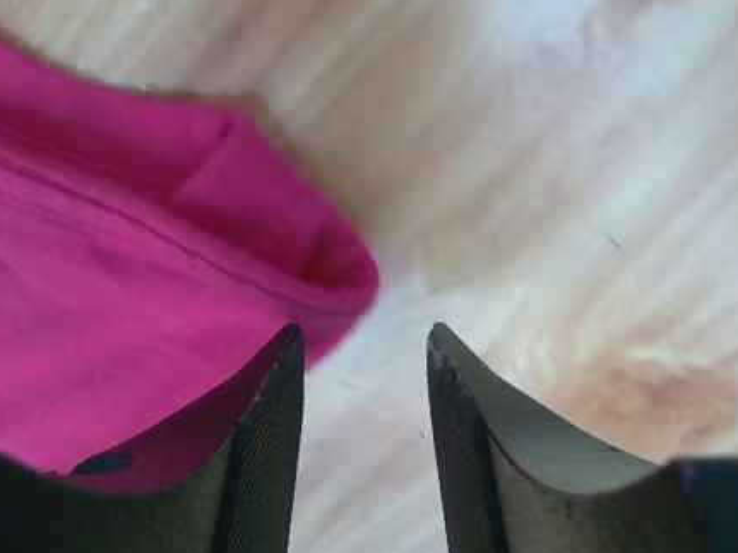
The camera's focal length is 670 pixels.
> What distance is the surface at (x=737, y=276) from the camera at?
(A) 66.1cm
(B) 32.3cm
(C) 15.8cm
(C) 15.8cm
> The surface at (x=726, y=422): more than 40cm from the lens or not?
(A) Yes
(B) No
(B) No
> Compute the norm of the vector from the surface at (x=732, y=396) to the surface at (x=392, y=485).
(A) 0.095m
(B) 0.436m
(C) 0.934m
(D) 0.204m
(A) 0.095m
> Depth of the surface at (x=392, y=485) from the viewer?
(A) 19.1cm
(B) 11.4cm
(A) 19.1cm
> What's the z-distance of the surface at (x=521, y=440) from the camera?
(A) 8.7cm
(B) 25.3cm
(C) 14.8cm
(A) 8.7cm
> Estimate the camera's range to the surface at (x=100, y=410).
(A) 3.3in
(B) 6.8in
(B) 6.8in
